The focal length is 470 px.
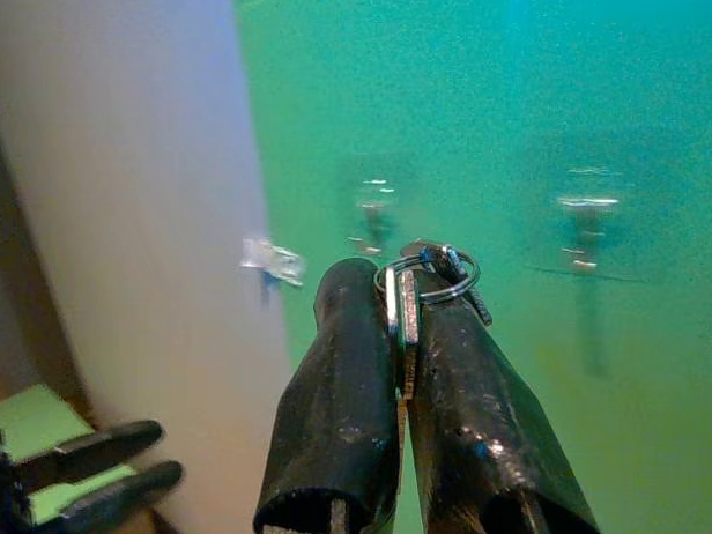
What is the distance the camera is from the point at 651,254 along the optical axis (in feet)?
0.629

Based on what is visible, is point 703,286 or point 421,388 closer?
point 421,388

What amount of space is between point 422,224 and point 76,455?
237 mm

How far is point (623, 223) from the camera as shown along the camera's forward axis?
7.67 inches

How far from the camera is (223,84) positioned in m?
0.346

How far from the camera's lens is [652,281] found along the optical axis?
7.66 inches

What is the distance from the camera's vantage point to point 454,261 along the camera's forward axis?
0.093m

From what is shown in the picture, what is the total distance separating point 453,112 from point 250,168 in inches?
7.18

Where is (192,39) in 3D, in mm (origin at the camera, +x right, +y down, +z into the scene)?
(-125, -174, 353)

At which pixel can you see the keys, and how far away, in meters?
[410,316], 0.076 meters

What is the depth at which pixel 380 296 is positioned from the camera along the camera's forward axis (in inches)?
3.33

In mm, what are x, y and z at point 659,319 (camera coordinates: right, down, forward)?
(128, 22, 198)

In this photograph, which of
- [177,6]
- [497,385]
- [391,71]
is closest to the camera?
[497,385]

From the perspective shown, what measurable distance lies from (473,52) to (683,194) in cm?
10.5

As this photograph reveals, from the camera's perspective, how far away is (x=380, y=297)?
8.4 centimetres

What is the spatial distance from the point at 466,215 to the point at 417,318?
0.176 m

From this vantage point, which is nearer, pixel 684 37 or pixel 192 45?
pixel 684 37

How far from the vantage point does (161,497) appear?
26.5cm
